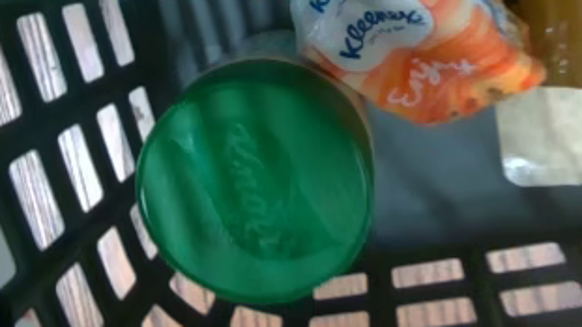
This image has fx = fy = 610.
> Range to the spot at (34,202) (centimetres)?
16.7 cm.
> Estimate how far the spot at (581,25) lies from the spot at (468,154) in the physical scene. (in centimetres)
6.6 cm.
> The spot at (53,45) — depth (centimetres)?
18.3 cm.
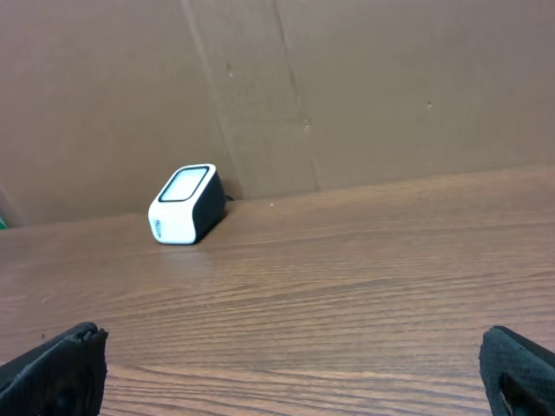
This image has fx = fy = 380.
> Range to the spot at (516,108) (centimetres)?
50.4 cm.
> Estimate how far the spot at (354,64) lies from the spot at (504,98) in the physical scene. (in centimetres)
21.7 cm.
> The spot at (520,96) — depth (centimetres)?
49.5 cm.
